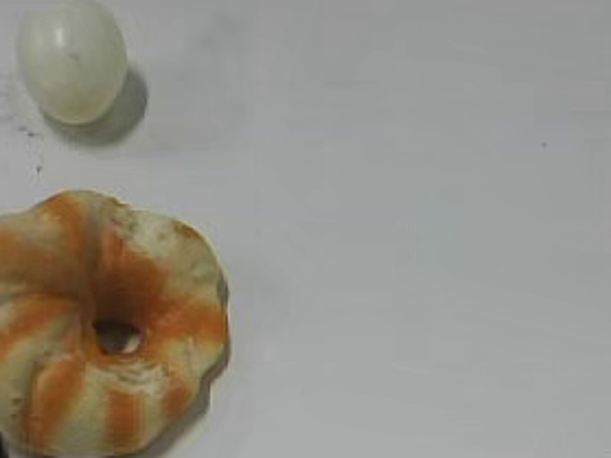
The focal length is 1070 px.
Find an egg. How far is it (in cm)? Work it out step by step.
Location: (73, 62)
Opposite edges: (48, 7), (101, 115)
Apparent size = sqrt((101 - 48)^2 + (115 - 7)^2) = 120 px
Real size ≈ 5.0 cm
Depth = focal length * real size / apparent size = 1070 * 5.0 / 120 = 44.6 cm
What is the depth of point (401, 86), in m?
0.506
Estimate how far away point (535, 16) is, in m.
0.534
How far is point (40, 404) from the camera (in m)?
0.367
